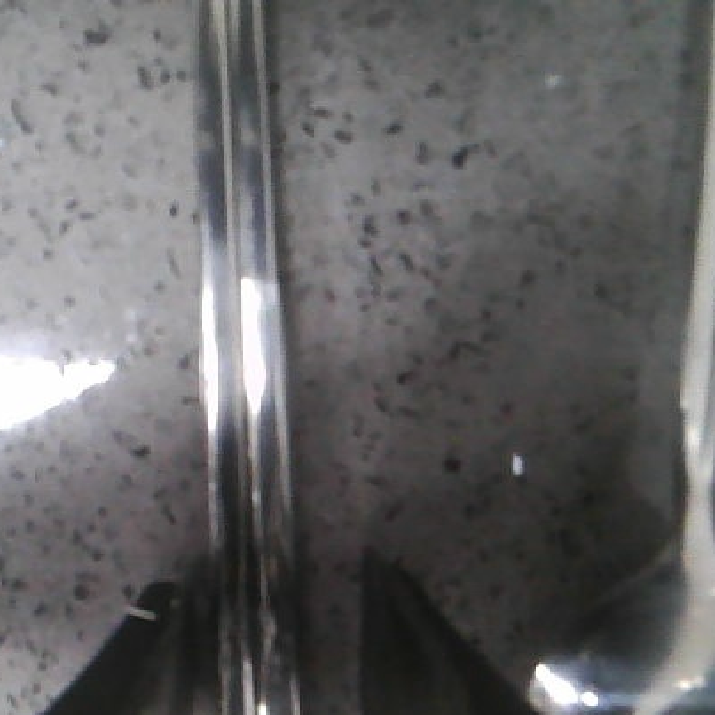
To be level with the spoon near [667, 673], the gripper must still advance 1 centimeter.
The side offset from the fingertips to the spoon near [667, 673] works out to 6 centimeters right.
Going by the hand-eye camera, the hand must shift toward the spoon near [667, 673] down.
